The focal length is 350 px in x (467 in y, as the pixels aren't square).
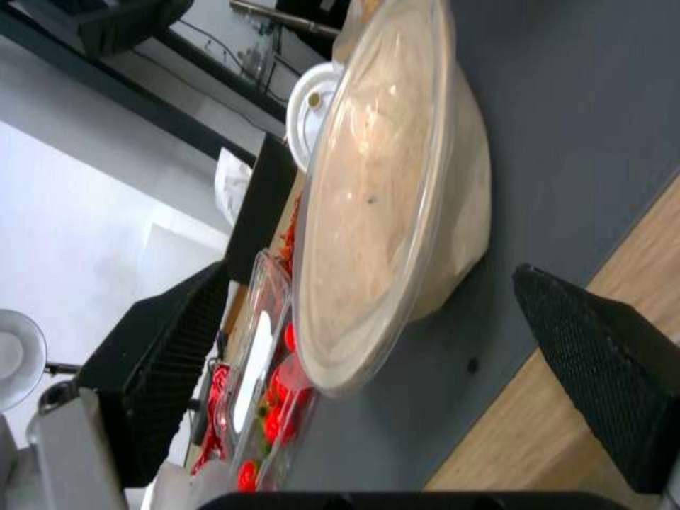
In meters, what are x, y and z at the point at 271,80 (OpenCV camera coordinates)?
(-0.336, -0.639, 1.673)

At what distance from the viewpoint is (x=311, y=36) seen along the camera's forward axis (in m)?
2.490

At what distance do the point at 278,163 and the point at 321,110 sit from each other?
34.7 centimetres

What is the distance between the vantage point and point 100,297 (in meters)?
0.842

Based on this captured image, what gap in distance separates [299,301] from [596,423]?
0.159 meters

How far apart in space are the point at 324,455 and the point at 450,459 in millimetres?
137

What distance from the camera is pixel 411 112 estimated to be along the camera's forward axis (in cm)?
23.1

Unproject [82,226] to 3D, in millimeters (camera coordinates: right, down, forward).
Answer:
(-576, -48, 762)

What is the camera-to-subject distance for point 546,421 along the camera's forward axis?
12.6 cm

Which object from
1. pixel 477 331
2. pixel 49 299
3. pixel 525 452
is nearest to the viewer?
pixel 525 452

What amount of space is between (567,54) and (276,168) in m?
0.556

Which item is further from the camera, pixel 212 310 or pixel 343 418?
pixel 343 418

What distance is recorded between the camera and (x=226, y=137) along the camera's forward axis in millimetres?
888

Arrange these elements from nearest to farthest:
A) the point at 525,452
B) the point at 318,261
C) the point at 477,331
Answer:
the point at 525,452, the point at 477,331, the point at 318,261

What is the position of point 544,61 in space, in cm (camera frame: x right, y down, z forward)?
(10.5, -7.5, 17.5)

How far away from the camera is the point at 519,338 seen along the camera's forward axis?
145 mm

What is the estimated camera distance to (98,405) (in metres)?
0.066

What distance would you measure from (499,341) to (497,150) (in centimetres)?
8.2

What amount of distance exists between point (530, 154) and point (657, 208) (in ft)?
0.206

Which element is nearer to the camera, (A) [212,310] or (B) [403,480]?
(A) [212,310]

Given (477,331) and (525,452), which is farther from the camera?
(477,331)

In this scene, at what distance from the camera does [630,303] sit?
0.361ft

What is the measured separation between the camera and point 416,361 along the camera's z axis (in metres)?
0.202
